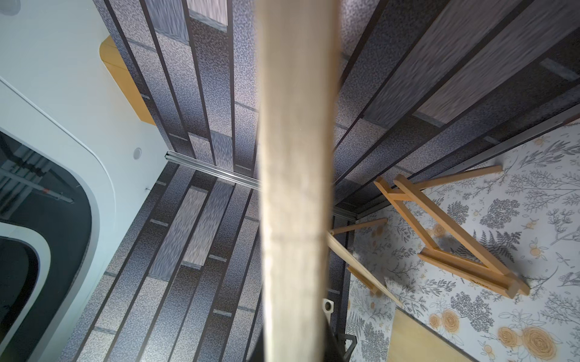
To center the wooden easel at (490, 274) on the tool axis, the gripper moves 35 centimetres to the right and 21 centimetres down.
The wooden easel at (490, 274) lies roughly 45 centimetres from the fingertips.
